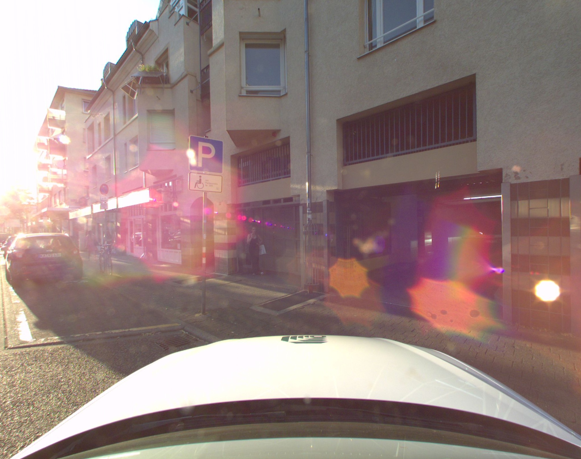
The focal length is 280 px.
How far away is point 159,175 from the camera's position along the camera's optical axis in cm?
1263

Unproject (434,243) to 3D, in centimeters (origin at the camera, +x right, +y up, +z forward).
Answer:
(684, -65, 1276)

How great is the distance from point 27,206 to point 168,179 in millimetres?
26486

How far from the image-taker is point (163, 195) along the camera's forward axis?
451 inches

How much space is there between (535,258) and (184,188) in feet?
35.3

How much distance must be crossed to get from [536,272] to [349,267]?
13.3 feet

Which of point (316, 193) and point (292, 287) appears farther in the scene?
point (292, 287)

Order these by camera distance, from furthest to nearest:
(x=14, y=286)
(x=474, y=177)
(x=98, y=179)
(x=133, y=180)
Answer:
(x=98, y=179), (x=133, y=180), (x=14, y=286), (x=474, y=177)

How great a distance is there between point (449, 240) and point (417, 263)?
444 cm

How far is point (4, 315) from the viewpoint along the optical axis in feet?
18.4

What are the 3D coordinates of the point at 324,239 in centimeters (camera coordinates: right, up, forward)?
(78, -23, 622)

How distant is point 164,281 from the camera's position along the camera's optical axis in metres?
8.44

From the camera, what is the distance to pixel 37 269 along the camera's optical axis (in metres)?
8.48

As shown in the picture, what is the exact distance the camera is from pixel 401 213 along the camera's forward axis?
9.78m

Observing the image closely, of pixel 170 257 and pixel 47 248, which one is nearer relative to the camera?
pixel 47 248

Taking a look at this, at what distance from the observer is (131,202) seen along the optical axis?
36.7 ft

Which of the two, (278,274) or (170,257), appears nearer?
(278,274)

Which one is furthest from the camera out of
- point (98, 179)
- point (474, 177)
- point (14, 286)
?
point (98, 179)

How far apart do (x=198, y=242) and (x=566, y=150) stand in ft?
34.5

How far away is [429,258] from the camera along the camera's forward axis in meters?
10.7

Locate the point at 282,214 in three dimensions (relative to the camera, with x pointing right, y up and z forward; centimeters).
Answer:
(-24, 49, 928)

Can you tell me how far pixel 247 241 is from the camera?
352 inches

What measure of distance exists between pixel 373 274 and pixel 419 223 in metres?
5.00
